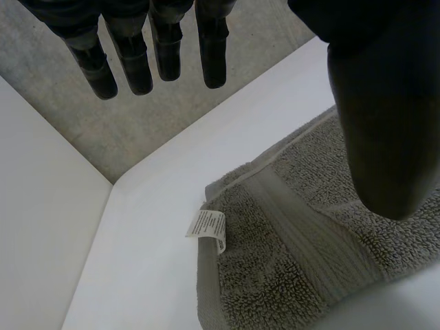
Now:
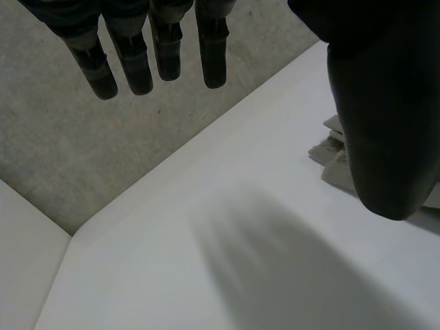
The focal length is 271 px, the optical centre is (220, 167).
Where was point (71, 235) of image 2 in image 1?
[112, 183]
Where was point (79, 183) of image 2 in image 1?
[121, 133]
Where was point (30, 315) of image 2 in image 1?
[83, 246]
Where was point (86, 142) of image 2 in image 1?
[130, 92]
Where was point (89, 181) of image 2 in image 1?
[131, 131]
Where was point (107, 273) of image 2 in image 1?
[155, 213]
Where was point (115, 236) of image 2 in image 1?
[159, 183]
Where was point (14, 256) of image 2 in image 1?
[66, 194]
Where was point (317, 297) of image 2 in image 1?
[400, 229]
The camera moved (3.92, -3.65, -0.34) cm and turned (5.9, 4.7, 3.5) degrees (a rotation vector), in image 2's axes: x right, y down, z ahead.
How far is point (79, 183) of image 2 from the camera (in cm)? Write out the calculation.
In image 1: (121, 133)
Lens distortion: small
With the camera's turn undone = (121, 133) rotated by (-5.9, -4.7, -3.5) degrees = (95, 167)
Disparity in x = 95 - 79 = 16 px
Pixels from centre = 95 - 220 = -125 px
Depth = (focal length * move right - pixels from centre * move ahead) / disparity = (271 * 3.92 - (-125) * (-0.34)) / 16 = (1062.32 - 42.5) / 16 = 1019.82 / 16 = 63.7 cm
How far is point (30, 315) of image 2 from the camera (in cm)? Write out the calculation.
In image 1: (83, 246)
Lens distortion: small
With the camera's turn undone = (83, 246) rotated by (-5.9, -4.7, -3.5) degrees = (54, 292)
Disparity in x = 54 - 30 = 24 px
Pixels from centre = 54 - 220 = -166 px
Depth = (focal length * move right - pixels from centre * move ahead) / disparity = (271 * 3.92 - (-166) * (-0.34)) / 24 = (1062.32 - 56.44) / 24 = 1005.88 / 24 = 41.9 cm
